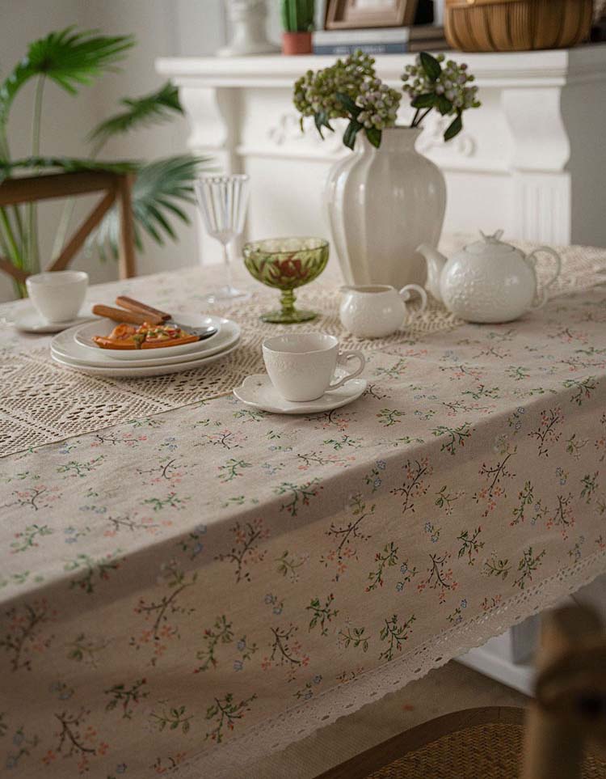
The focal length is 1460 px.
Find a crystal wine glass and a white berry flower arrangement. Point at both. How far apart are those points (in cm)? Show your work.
Crystal wine glass: at (225, 220), depth ≈ 246.5 cm
White berry flower arrangement: at (380, 99), depth ≈ 229.6 cm
Offset across the image ≈ 30.6 cm
Depth offset = 246.5 - 229.6 = 16.9 cm
Distance = √(offset across the image² + depth offset²) = √(30.6² + 16.9²) = 35.0 cm
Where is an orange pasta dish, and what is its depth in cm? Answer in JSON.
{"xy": [144, 336], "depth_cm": 213.7}
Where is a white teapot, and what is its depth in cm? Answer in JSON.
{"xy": [488, 280], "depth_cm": 221.3}
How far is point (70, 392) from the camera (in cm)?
202.7
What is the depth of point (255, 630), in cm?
168.3
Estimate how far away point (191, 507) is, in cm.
168.3
